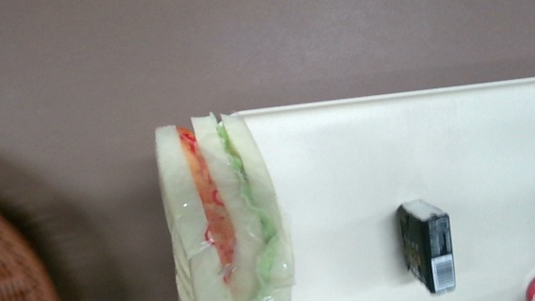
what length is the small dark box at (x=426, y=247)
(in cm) 8.8 centimetres
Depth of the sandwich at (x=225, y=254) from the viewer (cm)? 12.8 centimetres
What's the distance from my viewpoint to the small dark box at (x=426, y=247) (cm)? 31.9 centimetres
